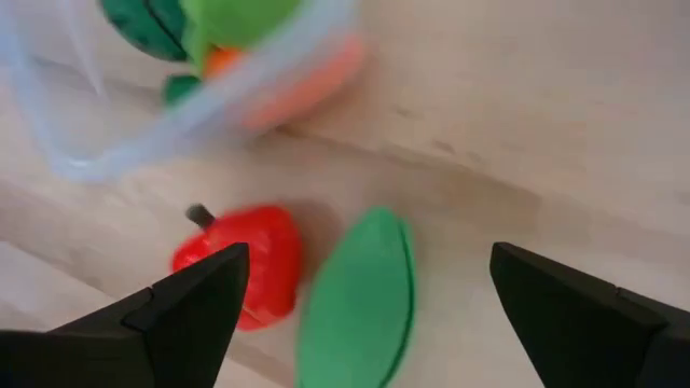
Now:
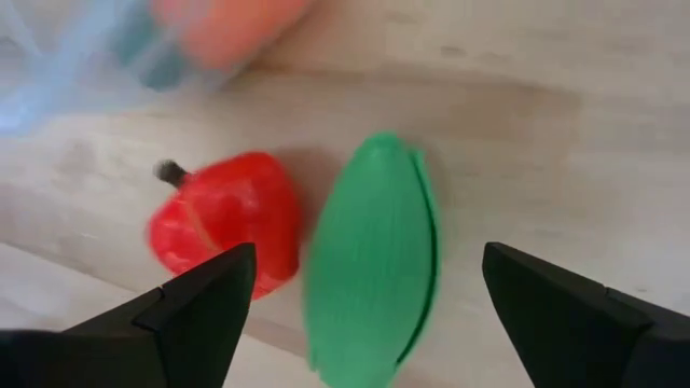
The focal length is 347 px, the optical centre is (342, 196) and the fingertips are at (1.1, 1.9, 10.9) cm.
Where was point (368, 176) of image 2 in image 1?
[365, 242]
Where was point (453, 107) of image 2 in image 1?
[439, 190]
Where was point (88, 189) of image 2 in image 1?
[107, 207]
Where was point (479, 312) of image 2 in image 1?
[448, 356]
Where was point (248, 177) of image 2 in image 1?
[265, 228]
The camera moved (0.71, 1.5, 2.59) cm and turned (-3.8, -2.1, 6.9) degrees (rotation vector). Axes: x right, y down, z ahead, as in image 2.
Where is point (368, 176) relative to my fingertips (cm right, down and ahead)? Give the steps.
Same point in image 1: (365, 242)
Lens distortion: small
Corrected for the turn = (365, 242) rotated by (3.8, 2.1, -6.9) degrees = (382, 215)
Disparity in y = 215 - 176 = 39 px
Pixels from centre = 215 - 196 = 19 px
Depth = (focal length × move down - pixels from centre × move ahead) / disparity = (347 × 1.5 - 19 × 2.59) / 39 = (520.5 - 49.21) / 39 = 471.29 / 39 = 12.1 cm
Right of the camera = (x - centre x) × depth / focal length = (368 - 342) × 12.1 / 347 = 0.9 cm
Down from the camera = (y - centre y) × depth / focal length = (176 - 196) × 12.1 / 347 = -0.7 cm
From the fingertips = (right, down, depth) - fingertips = (0.9, -0.7, 12.1) - (1.1, 1.9, 10.9) = (-0.2, -2.6, 1.2) cm
Would closing now pinch that exact spot? no
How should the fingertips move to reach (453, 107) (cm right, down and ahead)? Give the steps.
Same point in image 1: (439, 190)
Lens distortion: small
Corrected for the turn = (439, 190) rotated by (3.8, 2.1, -6.9) degrees = (450, 154)
Disparity in y = 154 - 107 = 47 px
Pixels from centre = 154 - 196 = -42 px
Depth = (focal length × move down - pixels from centre × move ahead) / disparity = (347 × 1.5 - (-42) × 2.59) / 47 = (520.5 - (-108.78)) / 47 = 629.28 / 47 = 13.4 cm
Right of the camera = (x - centre x) × depth / focal length = (453 - 342) × 13.4 / 347 = 4.3 cm
Down from the camera = (y - centre y) × depth / focal length = (107 - 196) × 13.4 / 347 = -3.4 cm
From the fingertips = (right, down, depth) - fingertips = (4.3, -3.4, 13.4) - (1.1, 1.9, 10.9) = (3.2, -5.3, 2.5) cm
Would closing now pinch that exact spot? no
